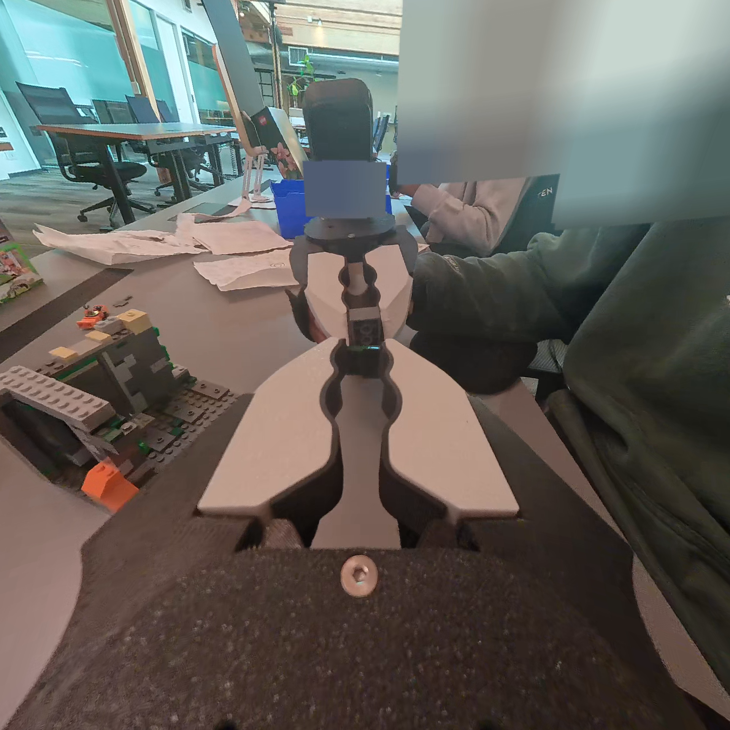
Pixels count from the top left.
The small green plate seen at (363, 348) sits 0.136 meters from the camera.
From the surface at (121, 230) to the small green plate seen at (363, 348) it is 0.877 meters.
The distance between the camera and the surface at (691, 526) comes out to 0.193 meters.
